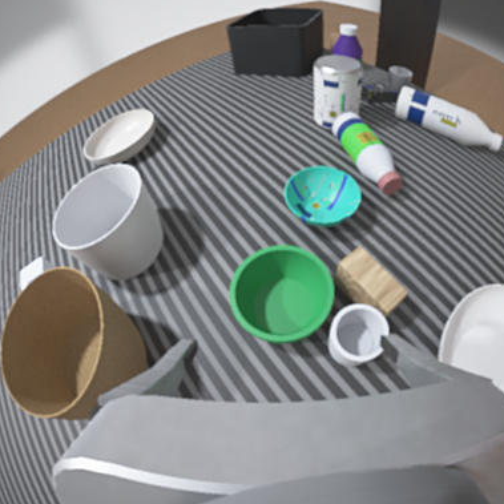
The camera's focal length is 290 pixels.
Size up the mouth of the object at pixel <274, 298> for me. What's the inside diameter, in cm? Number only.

8.4

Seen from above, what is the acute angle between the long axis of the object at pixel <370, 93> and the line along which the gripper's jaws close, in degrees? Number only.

6

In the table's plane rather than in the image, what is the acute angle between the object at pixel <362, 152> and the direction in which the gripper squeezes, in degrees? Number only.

76

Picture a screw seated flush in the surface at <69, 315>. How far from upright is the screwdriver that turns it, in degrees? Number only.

79

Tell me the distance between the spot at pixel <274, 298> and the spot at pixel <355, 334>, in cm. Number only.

9.0

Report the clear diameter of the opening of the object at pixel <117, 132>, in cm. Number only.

14.2

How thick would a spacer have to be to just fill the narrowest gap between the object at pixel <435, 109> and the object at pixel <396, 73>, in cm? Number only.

5.3

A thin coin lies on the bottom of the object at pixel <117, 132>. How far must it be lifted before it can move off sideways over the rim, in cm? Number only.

3.2

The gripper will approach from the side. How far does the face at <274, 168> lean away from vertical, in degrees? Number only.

90

